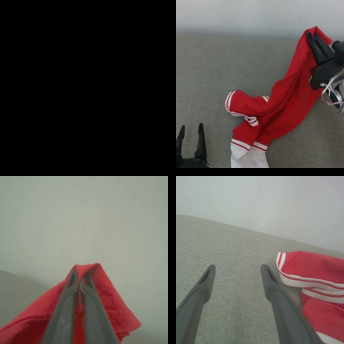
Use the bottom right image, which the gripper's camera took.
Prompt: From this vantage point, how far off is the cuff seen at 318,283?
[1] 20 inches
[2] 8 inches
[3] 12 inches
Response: 2

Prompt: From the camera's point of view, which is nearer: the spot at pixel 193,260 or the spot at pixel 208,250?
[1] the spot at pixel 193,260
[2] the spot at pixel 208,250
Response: 1

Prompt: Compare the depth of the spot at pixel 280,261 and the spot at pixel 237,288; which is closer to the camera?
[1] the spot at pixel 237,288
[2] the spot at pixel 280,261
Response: 1

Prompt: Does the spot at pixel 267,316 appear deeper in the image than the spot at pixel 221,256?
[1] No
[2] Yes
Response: 1

